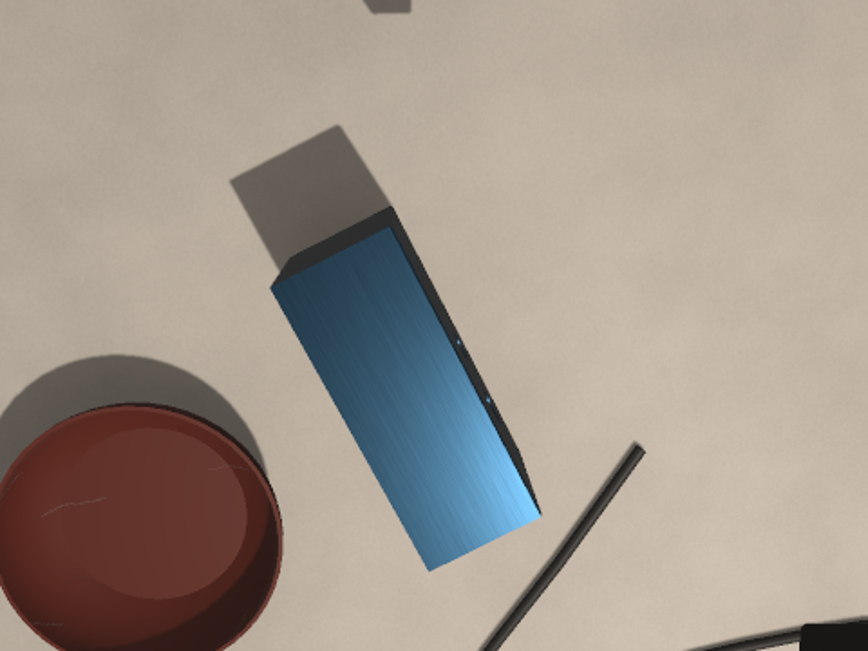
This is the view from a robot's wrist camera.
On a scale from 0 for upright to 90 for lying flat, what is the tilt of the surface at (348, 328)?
90°
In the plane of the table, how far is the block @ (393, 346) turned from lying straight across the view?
63°
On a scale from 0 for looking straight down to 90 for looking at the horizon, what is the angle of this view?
13°
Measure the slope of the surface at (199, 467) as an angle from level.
0°
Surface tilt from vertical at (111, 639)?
27°
